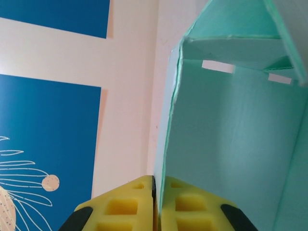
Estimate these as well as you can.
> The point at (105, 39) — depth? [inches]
18.9
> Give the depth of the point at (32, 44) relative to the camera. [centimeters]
42.9
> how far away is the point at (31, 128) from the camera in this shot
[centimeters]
41.7
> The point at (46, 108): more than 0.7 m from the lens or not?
nope
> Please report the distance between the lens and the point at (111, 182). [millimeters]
457
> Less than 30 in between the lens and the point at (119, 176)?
yep
